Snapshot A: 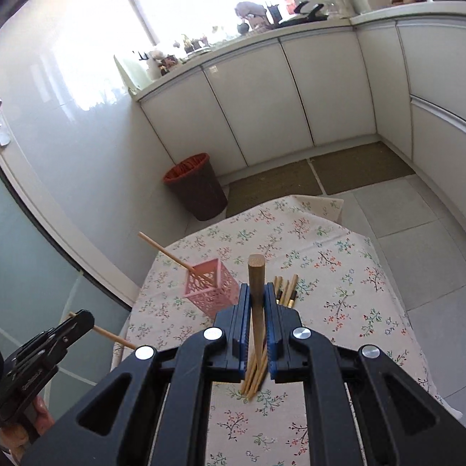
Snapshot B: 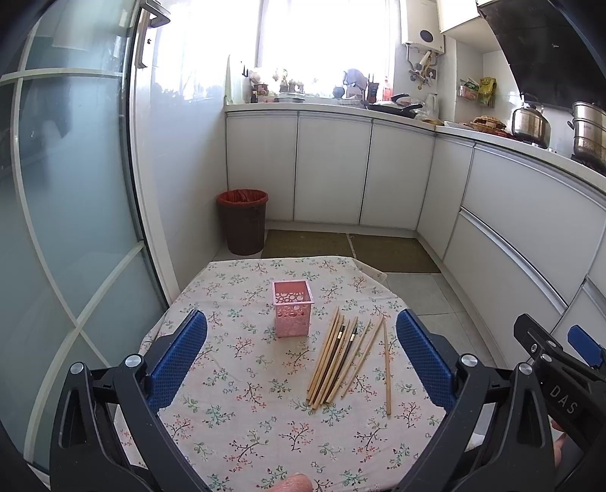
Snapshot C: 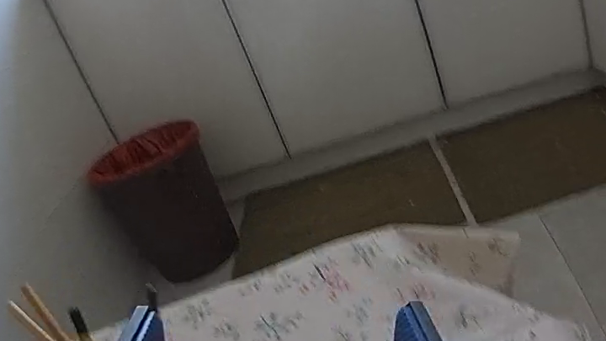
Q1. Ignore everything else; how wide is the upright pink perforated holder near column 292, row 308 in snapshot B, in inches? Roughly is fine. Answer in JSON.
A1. {"result_in": 3}

